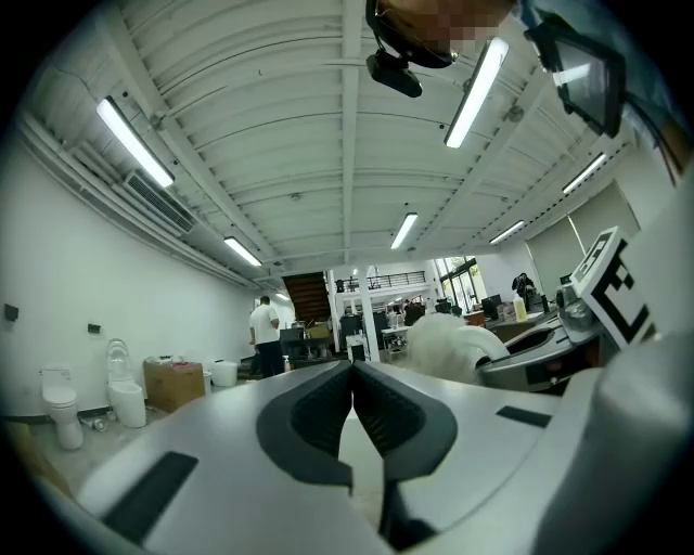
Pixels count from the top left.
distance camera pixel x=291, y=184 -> 2.0 m, roughly.
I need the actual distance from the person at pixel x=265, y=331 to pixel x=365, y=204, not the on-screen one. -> About 2.8 m.
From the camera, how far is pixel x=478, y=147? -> Looks like 1.5 m.
